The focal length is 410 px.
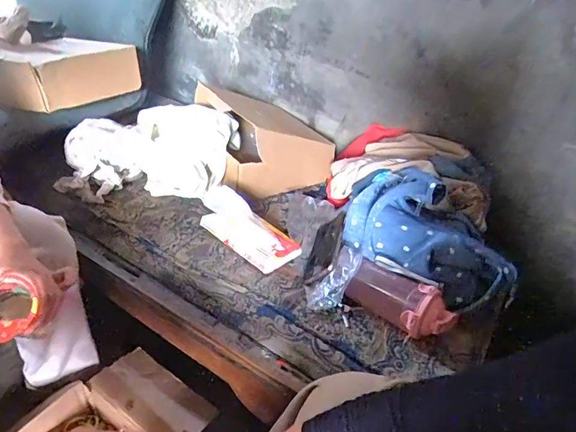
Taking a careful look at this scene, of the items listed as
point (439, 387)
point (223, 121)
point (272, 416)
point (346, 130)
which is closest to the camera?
point (439, 387)

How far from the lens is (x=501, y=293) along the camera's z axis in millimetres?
692

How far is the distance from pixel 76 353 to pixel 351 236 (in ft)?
1.816

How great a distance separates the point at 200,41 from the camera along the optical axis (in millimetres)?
1107

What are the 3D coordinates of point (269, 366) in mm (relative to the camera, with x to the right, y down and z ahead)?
(-29, 238, 654)

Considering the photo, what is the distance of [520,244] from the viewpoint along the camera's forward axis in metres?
0.872

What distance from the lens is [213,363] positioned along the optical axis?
0.707m

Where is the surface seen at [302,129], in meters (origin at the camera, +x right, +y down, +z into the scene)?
(0.034, -0.206, 0.979)

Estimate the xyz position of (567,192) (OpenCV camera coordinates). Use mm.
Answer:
(546, -45, 807)

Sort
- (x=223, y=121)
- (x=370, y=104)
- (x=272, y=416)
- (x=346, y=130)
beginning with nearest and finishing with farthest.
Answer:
1. (x=272, y=416)
2. (x=223, y=121)
3. (x=370, y=104)
4. (x=346, y=130)

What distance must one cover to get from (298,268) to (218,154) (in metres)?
0.286

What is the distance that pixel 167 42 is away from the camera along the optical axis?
1.157 metres

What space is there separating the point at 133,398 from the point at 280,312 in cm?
32.9

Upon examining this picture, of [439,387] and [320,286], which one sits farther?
[320,286]

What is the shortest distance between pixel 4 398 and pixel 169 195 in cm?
49.8

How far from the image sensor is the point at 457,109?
0.867 meters

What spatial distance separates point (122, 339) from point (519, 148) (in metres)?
0.863

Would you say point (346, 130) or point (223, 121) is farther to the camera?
point (346, 130)

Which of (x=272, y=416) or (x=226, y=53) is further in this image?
(x=226, y=53)

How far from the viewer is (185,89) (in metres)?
1.234

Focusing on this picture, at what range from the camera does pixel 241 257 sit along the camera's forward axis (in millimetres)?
750

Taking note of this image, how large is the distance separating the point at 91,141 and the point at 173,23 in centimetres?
48.4

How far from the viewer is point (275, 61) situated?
1015 mm
